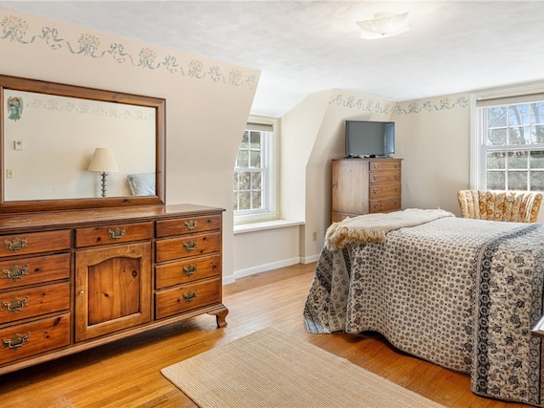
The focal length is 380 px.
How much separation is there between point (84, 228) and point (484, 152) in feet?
14.1

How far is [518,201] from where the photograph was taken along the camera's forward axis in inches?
156

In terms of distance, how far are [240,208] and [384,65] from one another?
7.31ft

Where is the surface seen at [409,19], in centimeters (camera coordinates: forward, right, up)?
(236, 85, 114)

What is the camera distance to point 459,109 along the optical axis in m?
4.54

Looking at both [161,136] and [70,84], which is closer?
[70,84]

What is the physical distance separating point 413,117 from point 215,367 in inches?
162

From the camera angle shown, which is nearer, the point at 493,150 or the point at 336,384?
the point at 336,384

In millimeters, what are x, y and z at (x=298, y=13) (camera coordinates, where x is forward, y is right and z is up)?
(2230, 156, 1120)

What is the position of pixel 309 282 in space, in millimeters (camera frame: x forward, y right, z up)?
(3953, 386, -817)

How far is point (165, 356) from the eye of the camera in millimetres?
2335

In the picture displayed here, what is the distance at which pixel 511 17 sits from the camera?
2371 mm

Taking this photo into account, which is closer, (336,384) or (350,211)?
(336,384)

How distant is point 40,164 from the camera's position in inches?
96.1

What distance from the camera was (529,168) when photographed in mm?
4154

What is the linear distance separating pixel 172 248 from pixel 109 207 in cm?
63

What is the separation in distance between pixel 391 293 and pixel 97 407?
1.79 meters

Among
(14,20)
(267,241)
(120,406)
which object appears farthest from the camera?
(267,241)

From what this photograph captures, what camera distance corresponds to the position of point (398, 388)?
6.53ft

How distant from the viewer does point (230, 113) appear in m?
3.43

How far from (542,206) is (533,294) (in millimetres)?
2644

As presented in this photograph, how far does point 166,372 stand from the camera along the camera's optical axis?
2.12 meters

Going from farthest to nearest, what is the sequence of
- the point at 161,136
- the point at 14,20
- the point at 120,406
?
1. the point at 161,136
2. the point at 14,20
3. the point at 120,406
